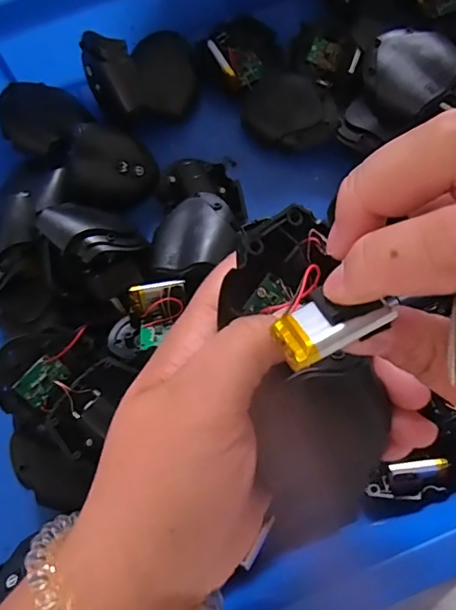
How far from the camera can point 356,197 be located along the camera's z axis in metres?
0.123

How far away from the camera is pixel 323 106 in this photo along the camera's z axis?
315 mm

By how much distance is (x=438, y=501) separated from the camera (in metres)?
0.255

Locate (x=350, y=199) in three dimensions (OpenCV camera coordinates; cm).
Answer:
(3.1, -2.7, 12.4)

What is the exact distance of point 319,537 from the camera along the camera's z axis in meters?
0.272

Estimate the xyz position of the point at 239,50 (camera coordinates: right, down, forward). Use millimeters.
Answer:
(8, -180, 342)

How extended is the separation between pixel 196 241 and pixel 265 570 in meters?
0.185

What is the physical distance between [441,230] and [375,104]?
0.784 ft

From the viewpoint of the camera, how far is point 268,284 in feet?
0.569

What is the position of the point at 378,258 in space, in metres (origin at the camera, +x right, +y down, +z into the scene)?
(0.035, -0.011, 0.112)

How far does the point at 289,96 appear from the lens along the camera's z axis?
31.8cm

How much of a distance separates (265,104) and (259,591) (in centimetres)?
29.3

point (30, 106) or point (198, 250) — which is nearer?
point (198, 250)

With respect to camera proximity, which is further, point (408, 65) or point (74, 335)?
point (408, 65)

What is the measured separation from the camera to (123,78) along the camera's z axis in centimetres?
29.7

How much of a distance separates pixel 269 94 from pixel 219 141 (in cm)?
4.6

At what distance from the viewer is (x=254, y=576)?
0.262 m

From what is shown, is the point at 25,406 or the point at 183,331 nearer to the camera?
the point at 183,331

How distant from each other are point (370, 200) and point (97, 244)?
0.608ft

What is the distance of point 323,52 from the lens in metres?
0.336

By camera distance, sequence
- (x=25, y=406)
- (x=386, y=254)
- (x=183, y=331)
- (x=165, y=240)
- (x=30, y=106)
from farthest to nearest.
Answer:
(x=30, y=106) → (x=165, y=240) → (x=25, y=406) → (x=183, y=331) → (x=386, y=254)

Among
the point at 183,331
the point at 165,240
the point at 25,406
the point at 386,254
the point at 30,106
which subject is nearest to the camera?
the point at 386,254

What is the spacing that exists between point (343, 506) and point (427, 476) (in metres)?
0.053
